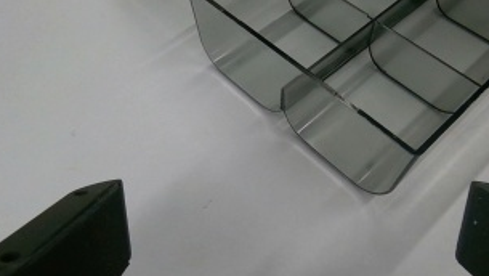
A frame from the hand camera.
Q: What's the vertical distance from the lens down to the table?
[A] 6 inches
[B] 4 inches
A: A
